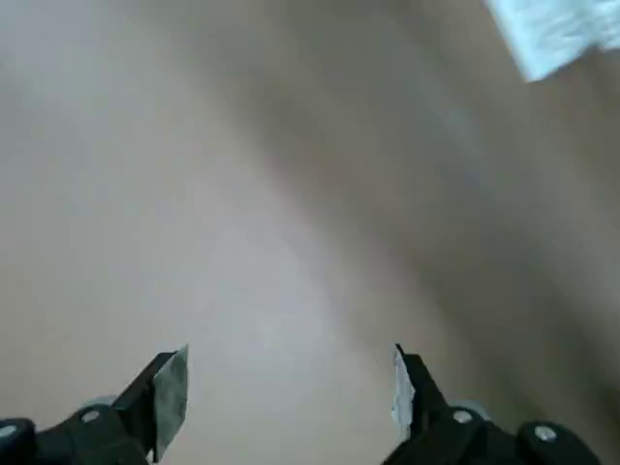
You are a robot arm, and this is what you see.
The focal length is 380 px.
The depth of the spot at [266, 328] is 53.8 cm.
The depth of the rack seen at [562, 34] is 51.4 cm.
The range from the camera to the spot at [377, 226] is 53.0 cm.
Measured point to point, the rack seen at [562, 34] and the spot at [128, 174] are 61.6 cm apart.
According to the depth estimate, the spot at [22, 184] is 47.1 cm from the camera.
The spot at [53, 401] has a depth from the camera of 51.9 cm.
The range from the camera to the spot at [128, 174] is 48.3 cm.
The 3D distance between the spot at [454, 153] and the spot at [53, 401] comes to 65.7 cm.
